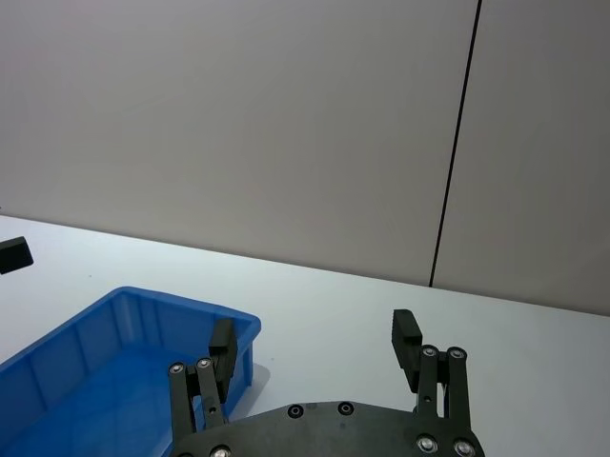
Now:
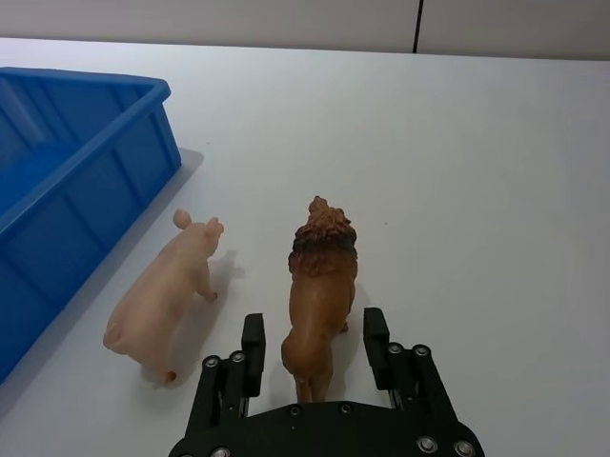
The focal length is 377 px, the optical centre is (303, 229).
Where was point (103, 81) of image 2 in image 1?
[208, 310]
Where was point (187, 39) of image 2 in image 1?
[245, 251]
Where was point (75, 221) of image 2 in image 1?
hidden
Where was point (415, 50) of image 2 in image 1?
[431, 284]
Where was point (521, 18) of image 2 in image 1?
[512, 273]
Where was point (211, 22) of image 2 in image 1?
[268, 242]
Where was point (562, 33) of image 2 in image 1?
[544, 287]
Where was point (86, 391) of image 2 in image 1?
out of view
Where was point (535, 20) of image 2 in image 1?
[522, 275]
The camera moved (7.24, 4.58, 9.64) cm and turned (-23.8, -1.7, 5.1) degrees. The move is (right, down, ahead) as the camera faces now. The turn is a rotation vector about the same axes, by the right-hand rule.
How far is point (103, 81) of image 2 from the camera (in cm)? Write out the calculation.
Match in image 1: (208, 310)
Lens distortion: small
Without the rotation = (208, 310) rotated by (23.8, 1.7, -5.1) degrees = (221, 159)
Parallax in x = 221 - 103 = 118 px
Pixels from centre = 221 - 303 = -82 px
Depth = (focal length × move right - pixels from centre × move ahead) / parallax = (377 × 7.24 - (-82) × 9.64) / 118 = (2729.48 - (-790.48)) / 118 = 3519.96 / 118 = 29.8 cm
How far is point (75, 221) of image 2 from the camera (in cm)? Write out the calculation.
Match in image 1: hidden, so can't triangulate
Depth ≈ 22.7 cm
